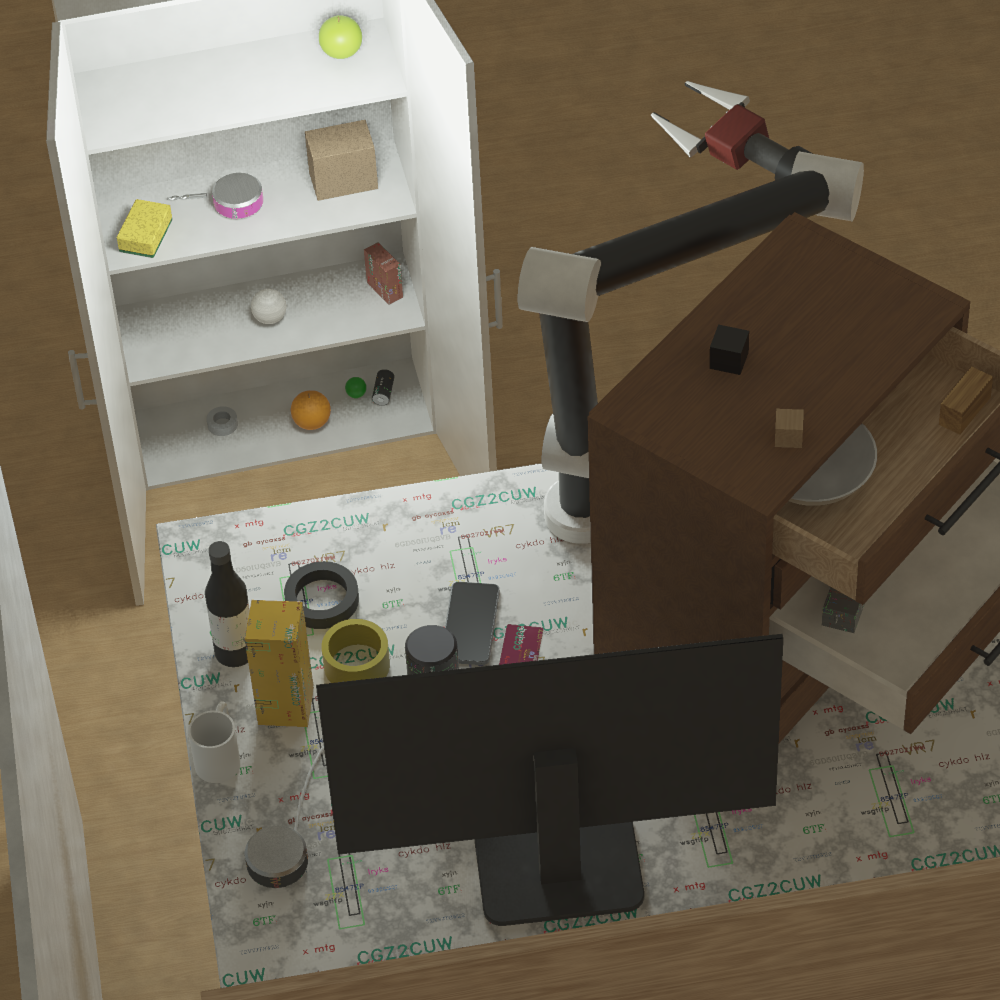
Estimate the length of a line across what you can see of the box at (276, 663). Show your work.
Physical span ≈ 8.7 cm
Opposite edges: (249, 667), (309, 659)
Apparent span = sqrt((309 - 249)^2 + (667 - 659)^2) = 61 px
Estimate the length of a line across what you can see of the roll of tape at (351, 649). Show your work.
Physical span ≈ 9.4 cm
Opposite edges: (322, 653), (387, 645)
Apparent span = sqrt((387 - 322)^2 + (653 - 645)^2) = 65 px
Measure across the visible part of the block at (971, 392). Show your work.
Physical span ≈ 9.1 cm
Opposite edges: (944, 426), (987, 374)
Apparent span = sqrt((987 - 944)^2 + (426 - 374)^2) = 67 px
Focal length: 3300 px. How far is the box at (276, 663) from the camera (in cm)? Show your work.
Distance from the camera = focal length * physical span / apparent span = 3300 * 8.7 / 61 = 470.7 cm
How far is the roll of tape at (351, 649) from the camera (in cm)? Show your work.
Distance from the camera = focal length * physical span / apparent span = 3300 * 9.4 / 65 = 477.2 cm
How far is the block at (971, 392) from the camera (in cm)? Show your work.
Distance from the camera = focal length * physical span / apparent span = 3300 * 9.1 / 67 = 448.2 cm
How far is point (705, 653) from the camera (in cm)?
417.5
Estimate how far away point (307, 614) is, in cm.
478.4
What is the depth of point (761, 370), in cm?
436.9
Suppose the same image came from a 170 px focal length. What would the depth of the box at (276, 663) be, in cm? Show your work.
Distance from the camera = focal length * physical span / apparent span = 170 * 8.7 / 61 = 24.2 cm
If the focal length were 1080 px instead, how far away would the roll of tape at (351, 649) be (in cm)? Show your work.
Distance from the camera = focal length * physical span / apparent span = 1080 * 9.4 / 65 = 156.2 cm
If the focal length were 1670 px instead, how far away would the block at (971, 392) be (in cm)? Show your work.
Distance from the camera = focal length * physical span / apparent span = 1670 * 9.1 / 67 = 226.8 cm
